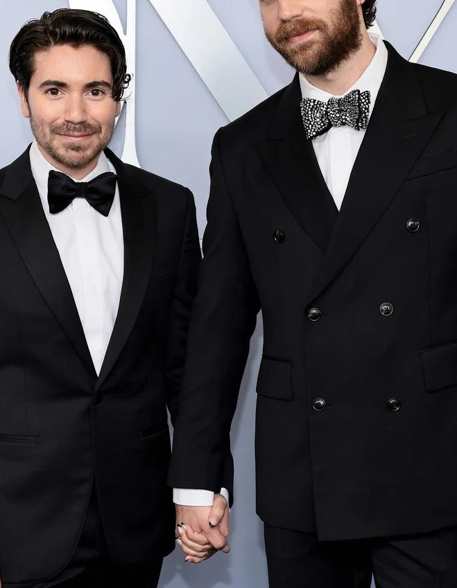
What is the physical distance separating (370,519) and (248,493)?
114cm

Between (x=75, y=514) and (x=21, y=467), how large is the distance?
6.3 inches

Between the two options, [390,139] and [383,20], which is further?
[383,20]

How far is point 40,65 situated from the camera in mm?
2286

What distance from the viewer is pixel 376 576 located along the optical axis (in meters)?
2.14

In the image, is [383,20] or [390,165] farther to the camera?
[383,20]

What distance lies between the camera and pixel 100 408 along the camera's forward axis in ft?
7.12

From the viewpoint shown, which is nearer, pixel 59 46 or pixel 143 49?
pixel 59 46

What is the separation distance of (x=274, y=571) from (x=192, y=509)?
0.75ft

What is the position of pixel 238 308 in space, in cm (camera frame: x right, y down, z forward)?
(2, 3, 225)

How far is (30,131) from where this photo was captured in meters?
2.97

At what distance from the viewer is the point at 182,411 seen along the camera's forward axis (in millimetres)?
2230

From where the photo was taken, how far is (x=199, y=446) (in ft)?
7.26

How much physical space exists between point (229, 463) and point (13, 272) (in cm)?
67

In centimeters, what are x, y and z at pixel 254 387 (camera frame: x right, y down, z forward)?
(9, 31, 319)

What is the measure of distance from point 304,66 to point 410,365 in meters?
0.71

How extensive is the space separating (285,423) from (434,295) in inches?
17.0

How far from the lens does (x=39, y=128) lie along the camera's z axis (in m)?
2.27

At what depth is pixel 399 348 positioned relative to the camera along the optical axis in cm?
203

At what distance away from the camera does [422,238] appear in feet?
6.62

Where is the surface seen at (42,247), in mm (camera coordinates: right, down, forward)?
(-419, -104, 2163)
